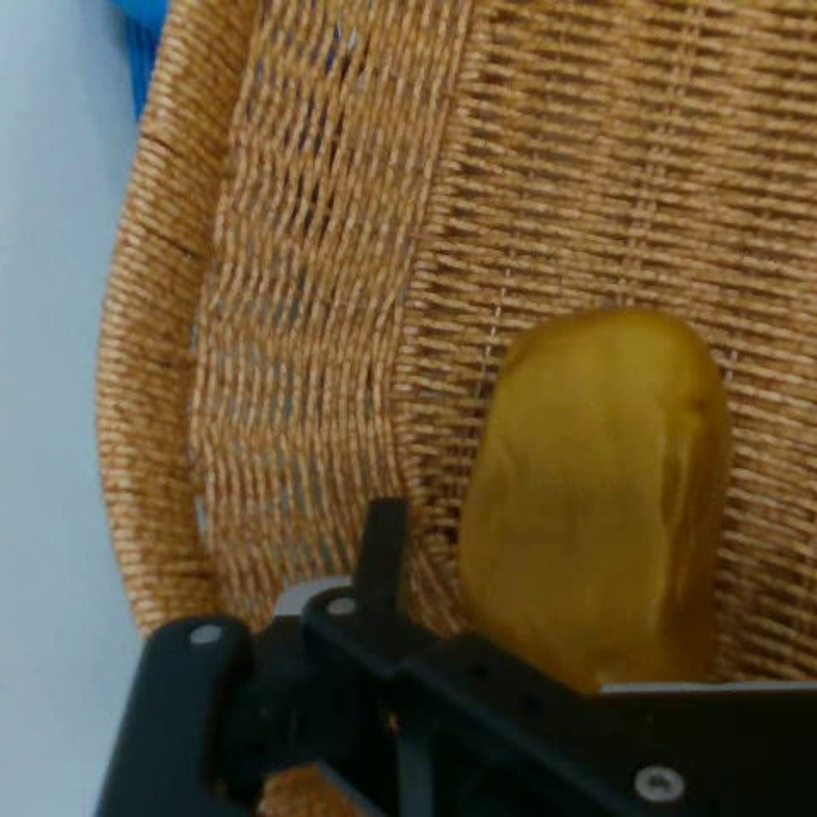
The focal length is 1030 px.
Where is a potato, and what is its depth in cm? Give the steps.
Position in the image: (599, 494)
Edge pixels: (469, 488), (720, 509)
Apparent size = √((720 - 469)² + (509 - 488)²) = 252 px
Real size ≈ 5.5 cm
Distance = focal length × real size / apparent size = 1030 × 5.5 / 252 = 22.5 cm
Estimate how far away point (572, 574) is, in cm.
21.4
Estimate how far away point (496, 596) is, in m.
0.222
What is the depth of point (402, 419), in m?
0.281
